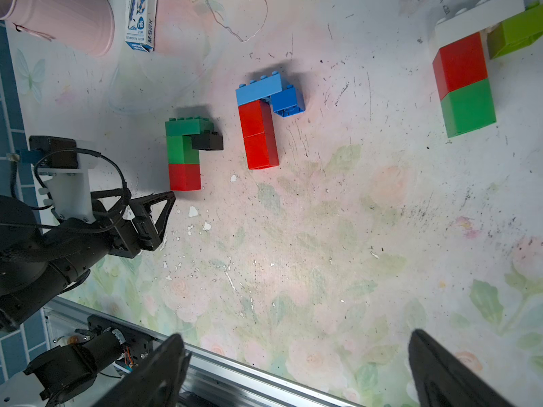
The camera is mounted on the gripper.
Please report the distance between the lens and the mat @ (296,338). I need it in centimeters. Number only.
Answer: 35.2
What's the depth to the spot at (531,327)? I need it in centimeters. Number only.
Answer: 22.2
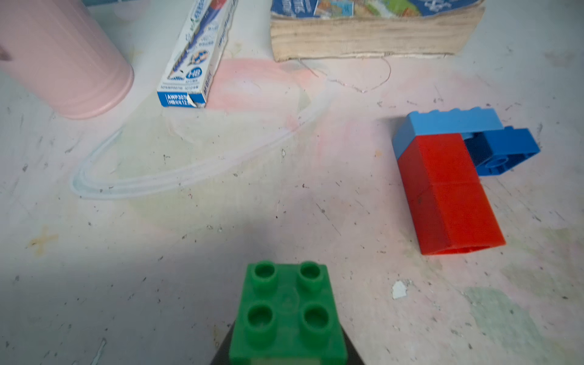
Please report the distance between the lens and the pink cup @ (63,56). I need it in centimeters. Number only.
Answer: 17.8
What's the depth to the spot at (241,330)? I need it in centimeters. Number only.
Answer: 6.2
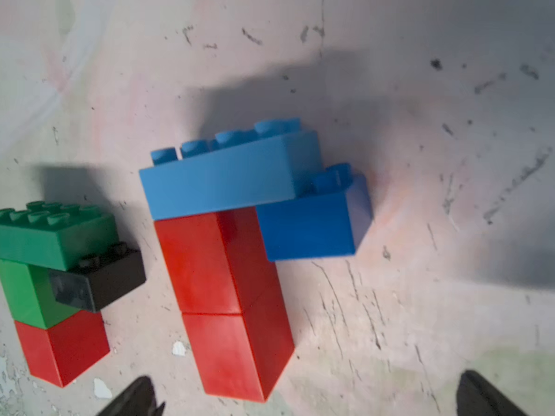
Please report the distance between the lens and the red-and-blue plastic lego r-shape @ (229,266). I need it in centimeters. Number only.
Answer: 12.2
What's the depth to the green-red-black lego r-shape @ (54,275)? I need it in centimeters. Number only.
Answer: 17.8
